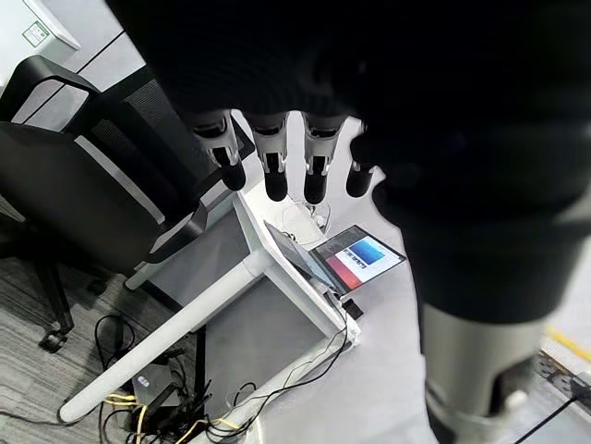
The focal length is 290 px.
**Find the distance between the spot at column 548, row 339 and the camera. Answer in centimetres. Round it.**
Maybe 64 cm.

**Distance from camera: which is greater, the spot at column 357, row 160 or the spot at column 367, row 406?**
The spot at column 367, row 406 lies farther out.

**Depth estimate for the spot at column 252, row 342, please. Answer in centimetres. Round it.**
Approximately 113 cm.

